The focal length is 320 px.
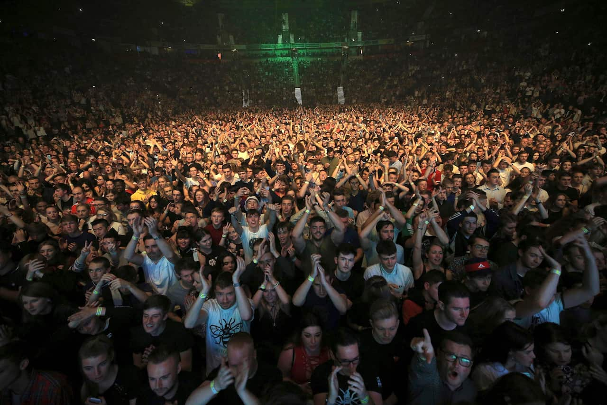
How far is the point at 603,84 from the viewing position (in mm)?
14695

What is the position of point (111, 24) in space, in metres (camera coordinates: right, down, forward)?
(-17.99, -16.68, 29.91)

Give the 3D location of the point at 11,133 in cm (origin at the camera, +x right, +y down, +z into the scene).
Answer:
(-1261, -297, 1378)

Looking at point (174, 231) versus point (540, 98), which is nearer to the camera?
point (174, 231)

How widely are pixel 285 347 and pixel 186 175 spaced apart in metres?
6.86

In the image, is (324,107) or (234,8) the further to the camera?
(234,8)

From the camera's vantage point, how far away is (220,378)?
82.5 inches

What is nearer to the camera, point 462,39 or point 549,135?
point 549,135

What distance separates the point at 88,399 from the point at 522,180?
25.0ft

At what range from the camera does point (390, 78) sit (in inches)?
1258

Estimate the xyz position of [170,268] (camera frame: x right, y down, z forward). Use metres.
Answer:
(-1.79, 0.88, 4.31)

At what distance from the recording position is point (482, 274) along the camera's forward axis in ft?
11.0

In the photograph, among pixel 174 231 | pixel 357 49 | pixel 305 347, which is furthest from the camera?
pixel 357 49

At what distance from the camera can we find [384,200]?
482 centimetres

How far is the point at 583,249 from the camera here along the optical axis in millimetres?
3072

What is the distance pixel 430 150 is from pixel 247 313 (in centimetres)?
937

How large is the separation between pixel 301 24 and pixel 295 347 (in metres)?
43.5

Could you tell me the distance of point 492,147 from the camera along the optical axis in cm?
982

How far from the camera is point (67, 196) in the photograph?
6828 millimetres

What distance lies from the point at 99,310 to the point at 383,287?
279 cm

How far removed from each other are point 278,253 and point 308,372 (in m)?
2.01

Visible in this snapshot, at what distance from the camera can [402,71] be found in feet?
106

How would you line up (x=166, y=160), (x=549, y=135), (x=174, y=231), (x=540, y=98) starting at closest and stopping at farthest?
(x=174, y=231)
(x=166, y=160)
(x=549, y=135)
(x=540, y=98)
